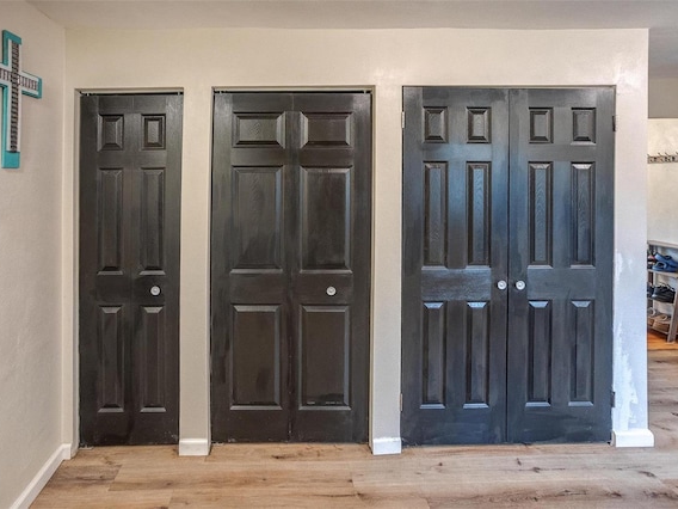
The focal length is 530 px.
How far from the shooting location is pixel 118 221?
2.94m

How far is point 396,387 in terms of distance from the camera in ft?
9.65

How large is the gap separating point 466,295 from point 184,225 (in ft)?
5.23

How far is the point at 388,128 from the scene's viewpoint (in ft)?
9.49

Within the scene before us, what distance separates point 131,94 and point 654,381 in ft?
13.8

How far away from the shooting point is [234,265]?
2.96 metres

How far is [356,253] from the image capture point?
9.72ft

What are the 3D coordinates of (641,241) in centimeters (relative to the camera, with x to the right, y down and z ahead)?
(168, -7, 294)

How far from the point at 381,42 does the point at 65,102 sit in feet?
5.65

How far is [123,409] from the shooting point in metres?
2.98

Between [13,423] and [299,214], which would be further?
[299,214]

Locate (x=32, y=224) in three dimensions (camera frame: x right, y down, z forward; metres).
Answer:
(-1.46, -0.15, 2.56)

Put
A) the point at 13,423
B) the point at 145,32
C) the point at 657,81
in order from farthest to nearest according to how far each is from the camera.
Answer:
the point at 657,81, the point at 145,32, the point at 13,423

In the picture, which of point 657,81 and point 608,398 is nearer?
point 608,398

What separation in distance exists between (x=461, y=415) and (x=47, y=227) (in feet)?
7.90

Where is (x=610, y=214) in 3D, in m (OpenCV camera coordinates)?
(1.50, -0.22, 2.93)

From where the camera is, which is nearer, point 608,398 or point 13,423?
point 13,423

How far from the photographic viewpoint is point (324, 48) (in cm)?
287

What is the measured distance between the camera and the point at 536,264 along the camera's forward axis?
9.67 feet

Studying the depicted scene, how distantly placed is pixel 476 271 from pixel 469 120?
32.8 inches

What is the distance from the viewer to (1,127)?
2.27 m

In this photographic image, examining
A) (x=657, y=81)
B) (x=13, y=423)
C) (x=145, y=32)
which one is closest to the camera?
(x=13, y=423)

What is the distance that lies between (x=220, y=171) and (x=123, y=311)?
940mm
